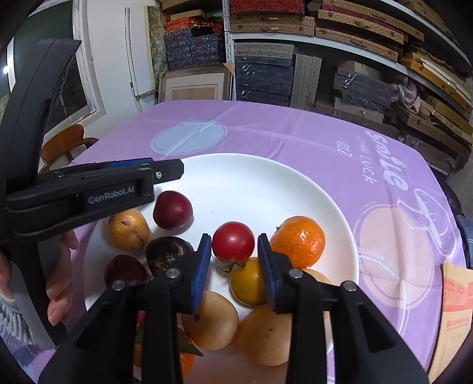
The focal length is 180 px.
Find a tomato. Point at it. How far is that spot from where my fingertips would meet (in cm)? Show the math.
Where the fingertips would meet: at (234, 244), depth ≈ 12.9 cm
Tomato: at (232, 240), depth ≈ 11.5 cm
Forward = object depth - fingertip depth = 11.5 - 12.9 = -1.4 cm
Right of the fingertips ≈ -0.2 cm
Down from the fingertips ≈ -0.7 cm
Straight-line distance = √(forward² + right² + down²) = √((-1.4)² + (-0.2)² + (-0.7)²) = 1.6 cm
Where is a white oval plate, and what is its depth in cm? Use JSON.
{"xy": [255, 191], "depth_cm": 21.6}
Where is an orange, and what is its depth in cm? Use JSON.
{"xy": [299, 237], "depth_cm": 12.2}
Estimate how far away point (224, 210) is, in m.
0.21
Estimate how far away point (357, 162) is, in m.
0.28
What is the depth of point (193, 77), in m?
1.09
